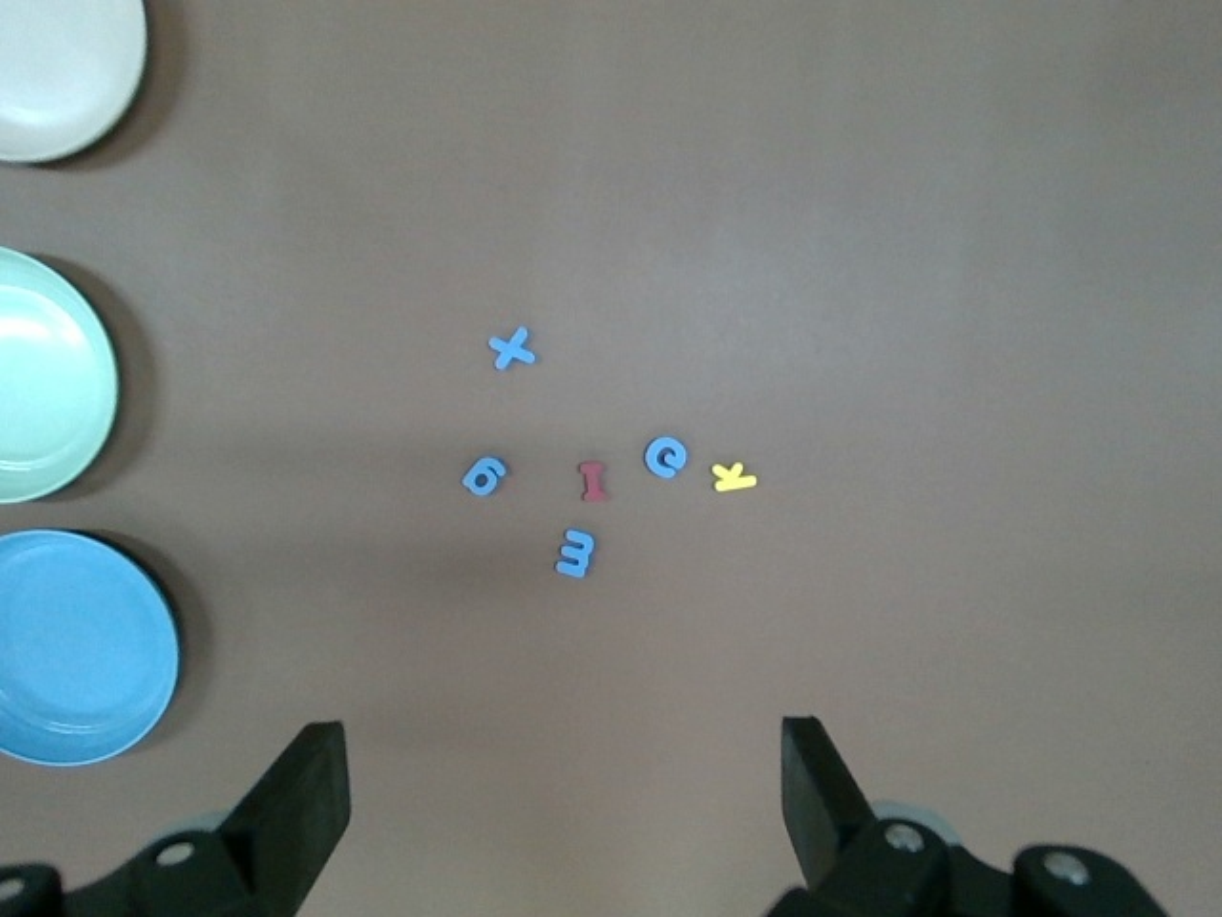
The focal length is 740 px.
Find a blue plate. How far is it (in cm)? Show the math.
Location: (86, 625)
Opposite edges: (89, 537), (89, 763)
Span in pixels = 763 − 537 = 226 px
True span ≈ 18.6 cm
Distance from the camera = focal length × true span ÷ span in pixels = 740 × 18.6 ÷ 226 = 60.9 cm
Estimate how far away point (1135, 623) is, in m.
0.61
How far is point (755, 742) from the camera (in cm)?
62.6
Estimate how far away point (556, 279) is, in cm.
58.1
